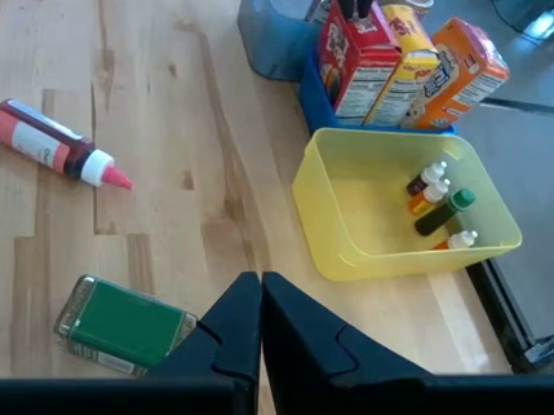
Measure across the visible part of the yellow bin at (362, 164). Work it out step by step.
Real size ≈ 18.9 cm
Edges: (299, 208), (495, 189)
Apparent size = sqrt((495 - 299)^2 + (208 - 189)^2) = 197 px
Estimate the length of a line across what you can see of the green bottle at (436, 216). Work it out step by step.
Real size ≈ 6.6 cm
Edges: (417, 231), (471, 191)
Apparent size = sqrt((471 - 417)^2 + (231 - 191)^2) = 67 px
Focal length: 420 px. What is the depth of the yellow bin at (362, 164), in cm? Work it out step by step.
Distance from the camera = focal length * real size / apparent size = 420 * 18.9 / 197 = 40.3 cm
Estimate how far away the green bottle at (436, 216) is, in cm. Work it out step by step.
Distance from the camera = focal length * real size / apparent size = 420 * 6.6 / 67 = 41.4 cm
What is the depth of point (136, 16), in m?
0.478
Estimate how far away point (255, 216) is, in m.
0.384
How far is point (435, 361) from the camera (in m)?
0.359
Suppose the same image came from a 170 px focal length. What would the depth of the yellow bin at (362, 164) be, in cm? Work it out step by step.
Distance from the camera = focal length * real size / apparent size = 170 * 18.9 / 197 = 16.3 cm
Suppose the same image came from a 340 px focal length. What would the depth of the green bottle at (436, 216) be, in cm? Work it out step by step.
Distance from the camera = focal length * real size / apparent size = 340 * 6.6 / 67 = 33.5 cm
